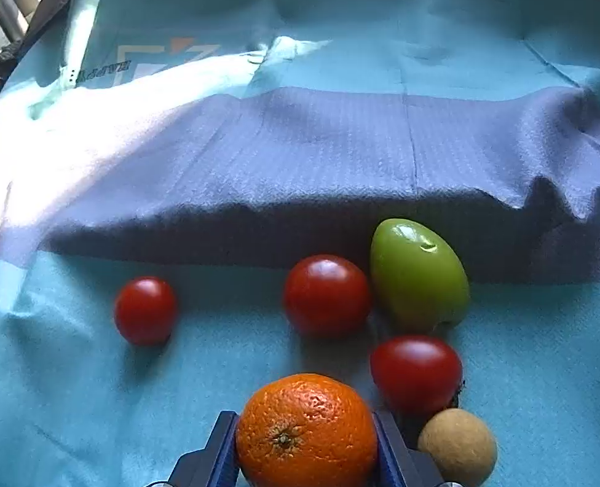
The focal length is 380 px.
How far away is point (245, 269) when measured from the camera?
16.0 centimetres

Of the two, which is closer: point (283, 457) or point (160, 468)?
point (283, 457)

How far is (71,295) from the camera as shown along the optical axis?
163mm

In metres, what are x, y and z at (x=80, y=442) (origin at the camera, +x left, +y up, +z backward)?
(0.099, -0.082, -0.130)

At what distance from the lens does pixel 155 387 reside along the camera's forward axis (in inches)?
5.57

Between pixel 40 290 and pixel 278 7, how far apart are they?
0.339 metres

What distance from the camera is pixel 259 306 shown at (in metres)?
0.155

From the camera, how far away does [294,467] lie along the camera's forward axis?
0.085 metres

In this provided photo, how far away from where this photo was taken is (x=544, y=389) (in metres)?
0.110

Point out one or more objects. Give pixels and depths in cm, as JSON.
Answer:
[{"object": "orange", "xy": [307, 443], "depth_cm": 8.7}]

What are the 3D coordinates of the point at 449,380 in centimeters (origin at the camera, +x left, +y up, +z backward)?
(-4.8, -4.2, -10.7)

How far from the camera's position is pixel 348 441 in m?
0.089

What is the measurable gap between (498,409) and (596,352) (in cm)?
4.7

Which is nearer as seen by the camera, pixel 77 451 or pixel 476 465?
pixel 476 465

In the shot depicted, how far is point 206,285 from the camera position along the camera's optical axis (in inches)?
6.33

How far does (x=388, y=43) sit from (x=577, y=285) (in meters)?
0.248

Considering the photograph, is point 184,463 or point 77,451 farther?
point 77,451

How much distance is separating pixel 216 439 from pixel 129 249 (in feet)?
0.345
